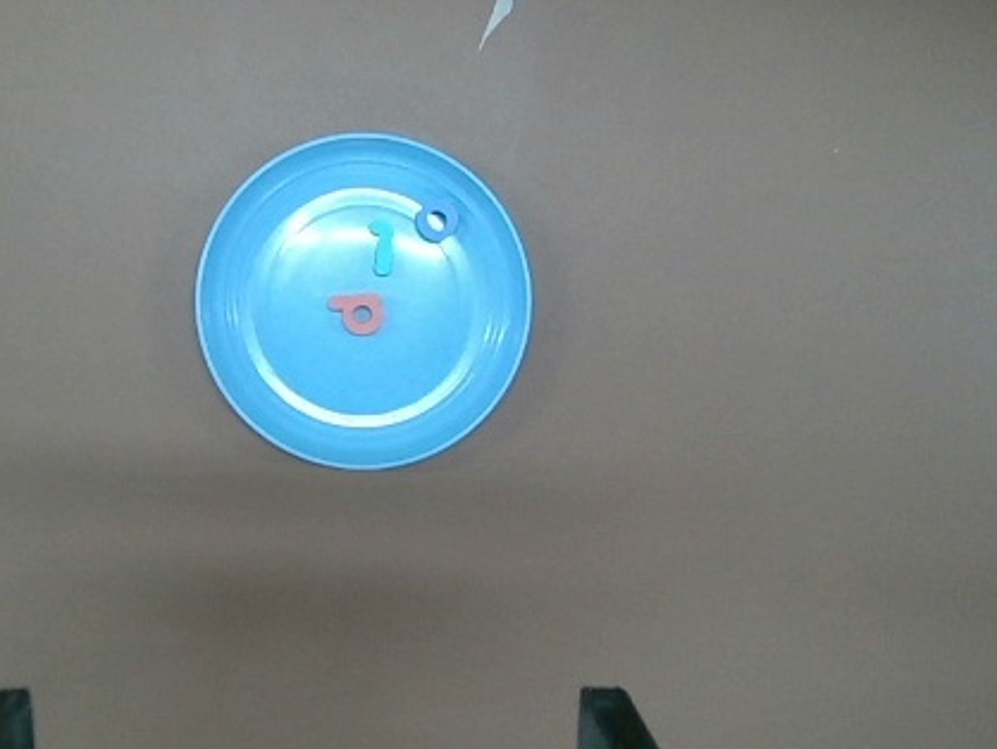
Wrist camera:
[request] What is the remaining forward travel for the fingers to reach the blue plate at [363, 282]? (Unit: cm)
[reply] Approximately 40.5 centimeters
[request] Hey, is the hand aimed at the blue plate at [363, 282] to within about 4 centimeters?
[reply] Nope
